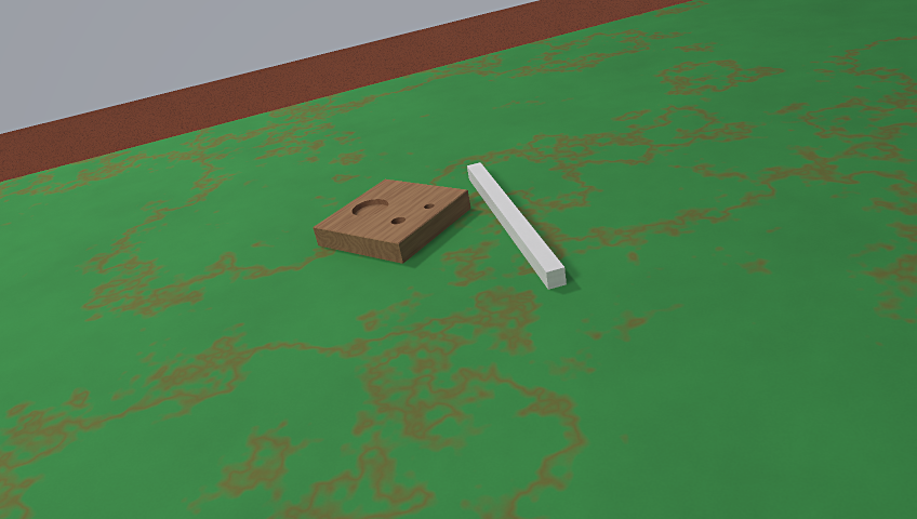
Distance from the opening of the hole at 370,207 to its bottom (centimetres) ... 0.3cm
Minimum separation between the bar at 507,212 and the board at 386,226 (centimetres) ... 1.0cm
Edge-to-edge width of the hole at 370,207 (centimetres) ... 2.1cm
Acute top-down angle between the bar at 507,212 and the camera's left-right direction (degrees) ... 76°
